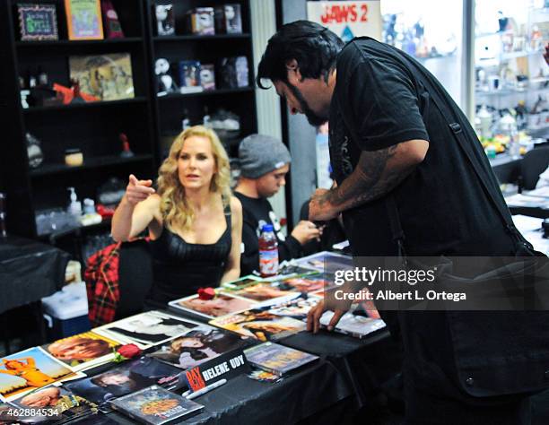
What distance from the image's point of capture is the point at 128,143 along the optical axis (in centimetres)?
454

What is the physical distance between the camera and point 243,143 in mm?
3623

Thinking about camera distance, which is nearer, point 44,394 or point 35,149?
point 44,394

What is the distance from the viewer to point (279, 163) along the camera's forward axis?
3518mm

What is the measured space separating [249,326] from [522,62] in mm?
4859

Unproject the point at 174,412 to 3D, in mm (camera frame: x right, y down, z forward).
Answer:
(-232, 465, 1594)

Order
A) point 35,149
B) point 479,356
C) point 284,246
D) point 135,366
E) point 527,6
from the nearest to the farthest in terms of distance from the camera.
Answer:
point 479,356
point 135,366
point 284,246
point 35,149
point 527,6

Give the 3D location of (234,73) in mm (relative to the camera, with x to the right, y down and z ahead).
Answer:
(-278, -973, 4793)

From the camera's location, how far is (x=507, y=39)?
602cm

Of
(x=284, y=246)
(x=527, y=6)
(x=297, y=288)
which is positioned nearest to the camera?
(x=297, y=288)

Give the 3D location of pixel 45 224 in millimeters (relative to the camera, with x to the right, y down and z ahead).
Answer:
(-1380, 73, 4137)

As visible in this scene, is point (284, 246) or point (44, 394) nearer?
point (44, 394)

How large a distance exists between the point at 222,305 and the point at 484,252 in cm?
115

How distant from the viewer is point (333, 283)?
258 centimetres

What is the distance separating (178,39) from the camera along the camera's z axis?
178 inches

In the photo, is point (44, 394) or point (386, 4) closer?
point (44, 394)

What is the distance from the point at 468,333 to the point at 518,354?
0.42 ft

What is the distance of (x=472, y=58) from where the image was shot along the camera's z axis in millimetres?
5895

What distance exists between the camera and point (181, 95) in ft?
14.9

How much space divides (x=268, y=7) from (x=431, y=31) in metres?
1.60

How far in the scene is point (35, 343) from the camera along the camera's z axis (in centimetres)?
399

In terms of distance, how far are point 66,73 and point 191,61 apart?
0.84 m

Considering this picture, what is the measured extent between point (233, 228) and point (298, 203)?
6.73 ft
